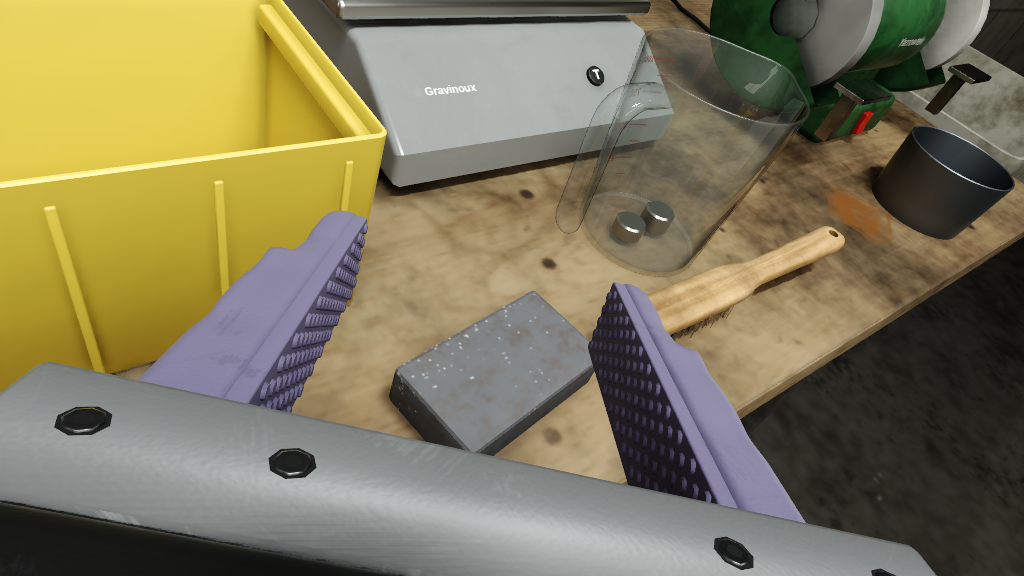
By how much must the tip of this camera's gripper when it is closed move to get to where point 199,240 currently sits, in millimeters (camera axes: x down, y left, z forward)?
(-21, 130, 92)

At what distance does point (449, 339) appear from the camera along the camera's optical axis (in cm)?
34.5

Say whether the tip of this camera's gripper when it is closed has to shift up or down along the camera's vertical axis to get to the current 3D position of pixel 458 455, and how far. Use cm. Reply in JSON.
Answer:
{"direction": "down", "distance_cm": 2.0}

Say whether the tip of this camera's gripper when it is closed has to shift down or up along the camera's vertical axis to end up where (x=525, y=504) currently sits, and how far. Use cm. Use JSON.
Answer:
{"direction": "down", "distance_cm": 2.5}

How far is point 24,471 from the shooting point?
0.055 m

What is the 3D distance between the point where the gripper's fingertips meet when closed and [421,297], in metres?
0.220

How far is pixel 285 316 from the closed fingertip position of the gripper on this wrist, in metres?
0.079

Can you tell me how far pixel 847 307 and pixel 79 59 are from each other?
56.3 cm

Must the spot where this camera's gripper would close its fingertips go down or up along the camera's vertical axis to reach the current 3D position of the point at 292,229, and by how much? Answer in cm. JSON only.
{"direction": "up", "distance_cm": 2.8}

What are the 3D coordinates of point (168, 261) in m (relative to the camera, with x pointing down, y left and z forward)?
(-0.012, 0.151, 0.276)

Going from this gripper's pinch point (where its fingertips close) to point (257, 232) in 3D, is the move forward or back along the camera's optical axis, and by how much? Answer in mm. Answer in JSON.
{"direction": "forward", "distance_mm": 107}

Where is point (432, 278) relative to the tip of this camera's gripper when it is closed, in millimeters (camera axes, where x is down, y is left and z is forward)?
(-6, 44, 229)

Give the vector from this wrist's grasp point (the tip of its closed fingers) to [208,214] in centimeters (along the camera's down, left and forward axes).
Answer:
(-3.1, 12.2, 8.4)

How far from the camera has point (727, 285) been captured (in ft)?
1.440

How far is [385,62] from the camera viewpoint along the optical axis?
44.0cm

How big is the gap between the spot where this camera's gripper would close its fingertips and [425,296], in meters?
0.221

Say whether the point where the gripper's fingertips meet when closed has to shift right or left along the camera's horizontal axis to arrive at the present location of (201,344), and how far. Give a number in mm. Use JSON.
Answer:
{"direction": "left", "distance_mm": 40}

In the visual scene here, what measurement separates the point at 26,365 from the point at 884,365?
219.8 cm

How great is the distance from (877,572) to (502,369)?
0.883ft

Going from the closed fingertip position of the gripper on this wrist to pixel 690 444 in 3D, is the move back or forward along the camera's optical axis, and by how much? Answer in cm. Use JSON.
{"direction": "back", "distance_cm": 7.2}
